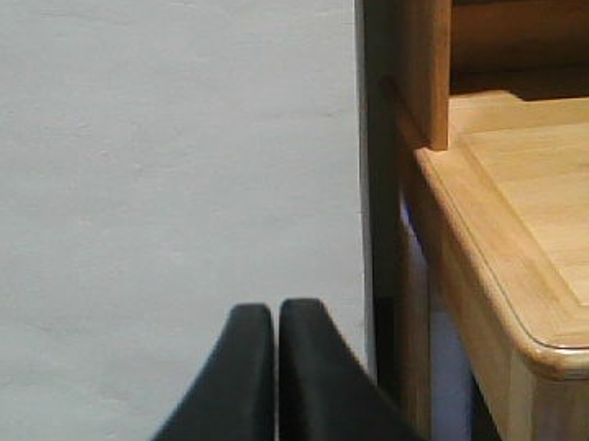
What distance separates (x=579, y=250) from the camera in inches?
22.50

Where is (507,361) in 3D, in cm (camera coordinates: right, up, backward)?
(13.2, -8.7, -51.9)

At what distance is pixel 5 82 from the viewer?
0.721 meters

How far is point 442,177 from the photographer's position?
0.703 m

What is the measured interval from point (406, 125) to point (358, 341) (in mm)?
229

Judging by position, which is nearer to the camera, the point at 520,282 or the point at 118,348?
the point at 520,282

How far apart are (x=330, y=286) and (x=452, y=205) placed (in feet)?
0.691

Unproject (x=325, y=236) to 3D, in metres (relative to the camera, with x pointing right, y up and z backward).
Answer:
(0.031, -0.016, -0.803)

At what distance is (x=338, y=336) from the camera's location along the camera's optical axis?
10.7 centimetres

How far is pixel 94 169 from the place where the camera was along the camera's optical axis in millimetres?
762

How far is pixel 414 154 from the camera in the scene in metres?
0.772

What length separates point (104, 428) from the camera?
2.937 feet

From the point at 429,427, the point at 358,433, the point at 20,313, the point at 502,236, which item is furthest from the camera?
the point at 429,427

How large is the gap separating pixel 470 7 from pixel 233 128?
344 mm

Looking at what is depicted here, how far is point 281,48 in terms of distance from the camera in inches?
28.17

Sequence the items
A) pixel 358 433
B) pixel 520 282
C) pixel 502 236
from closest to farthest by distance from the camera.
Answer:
pixel 358 433 → pixel 520 282 → pixel 502 236

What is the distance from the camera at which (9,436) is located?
892 mm

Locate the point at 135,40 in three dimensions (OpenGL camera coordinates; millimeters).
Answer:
(-141, 160, -709)

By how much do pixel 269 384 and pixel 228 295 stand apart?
0.739m

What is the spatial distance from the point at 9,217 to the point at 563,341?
20.66 inches

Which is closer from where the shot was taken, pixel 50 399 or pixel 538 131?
pixel 538 131

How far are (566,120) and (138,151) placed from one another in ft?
1.356
